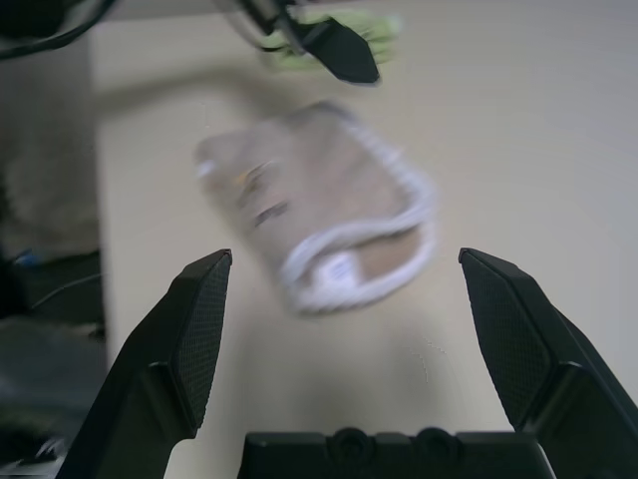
(1) At what distance from the camera does the spot at 528,355 appear in inches? Just the number.
Solution: 3.3
(2) At what distance from the camera does the spot at 407,284 appear in inches? Just the number.
Solution: 9.5
(3) At what distance from the camera does the spot at 227,343 appear in inches? Just the number.
Solution: 8.5
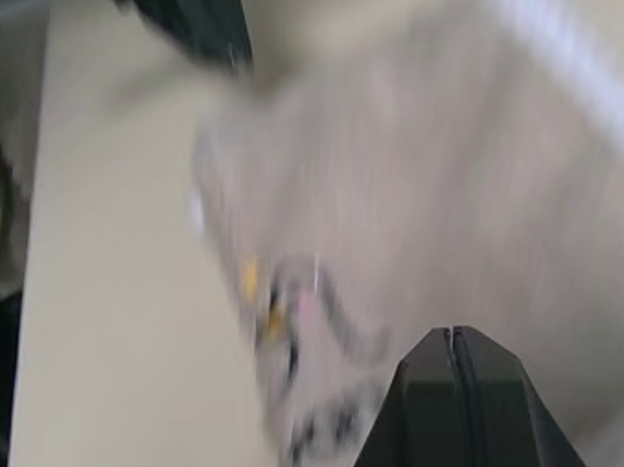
(4) At what distance from the camera does the spot at 444,398 appear in inches? Just the number.
Solution: 3.7
(5) At what distance from the camera does the spot at 512,398 appear in inches? Just the number.
Solution: 3.6
(6) At what distance from the camera does the spot at 479,416 appear in inches? Just the number.
Solution: 3.5
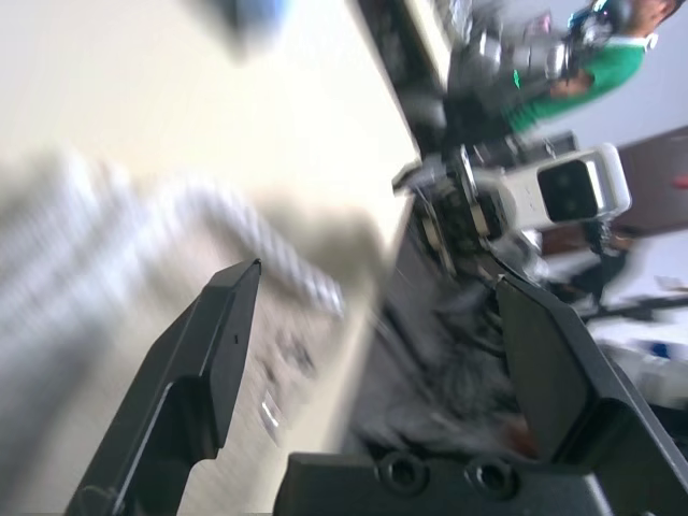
(7) At what distance from the camera does the spot at 133,464 appear in inches? Just the number.
Solution: 2.6
(8) At what distance from the camera does the spot at 197,407 appear in inches? Just the number.
Solution: 3.4
(9) At what distance from the camera does the spot at 504,296 appear in inches? Just the number.
Solution: 4.7
